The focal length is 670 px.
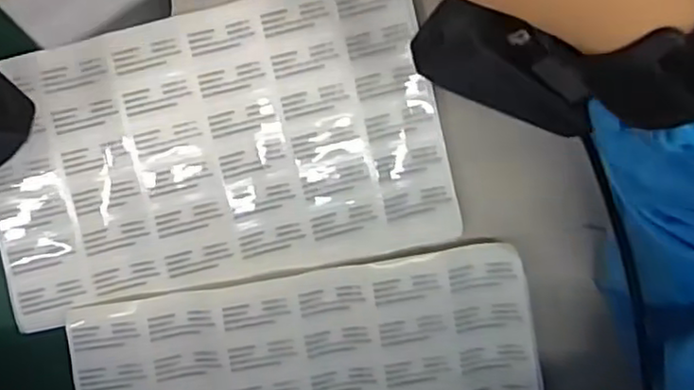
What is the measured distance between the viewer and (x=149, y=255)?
0.923 feet

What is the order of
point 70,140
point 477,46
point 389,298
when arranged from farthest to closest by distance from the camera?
point 389,298, point 70,140, point 477,46

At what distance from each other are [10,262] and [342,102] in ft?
0.52

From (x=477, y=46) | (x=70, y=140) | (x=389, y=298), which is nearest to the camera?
(x=477, y=46)

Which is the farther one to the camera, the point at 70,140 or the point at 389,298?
the point at 389,298

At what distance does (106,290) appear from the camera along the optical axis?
0.28 metres

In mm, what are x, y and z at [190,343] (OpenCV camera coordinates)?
(-67, 63, 283)

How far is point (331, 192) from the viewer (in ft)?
0.96

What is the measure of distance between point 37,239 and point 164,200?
0.188ft

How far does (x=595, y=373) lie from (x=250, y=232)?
0.17 m

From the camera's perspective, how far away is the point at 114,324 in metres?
0.27

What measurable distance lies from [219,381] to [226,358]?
0.01 m

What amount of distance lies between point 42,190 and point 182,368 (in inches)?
3.84

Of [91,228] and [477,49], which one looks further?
[91,228]

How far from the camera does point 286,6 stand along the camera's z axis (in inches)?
10.93

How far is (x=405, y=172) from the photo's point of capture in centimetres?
30.1

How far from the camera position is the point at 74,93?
266 millimetres

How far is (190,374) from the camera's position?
0.28m

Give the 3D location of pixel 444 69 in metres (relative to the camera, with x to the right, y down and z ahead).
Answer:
(0.032, -0.043, 0.236)

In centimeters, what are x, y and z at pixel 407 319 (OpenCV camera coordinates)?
(2.3, 5.3, 30.1)

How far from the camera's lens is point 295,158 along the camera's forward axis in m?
0.29
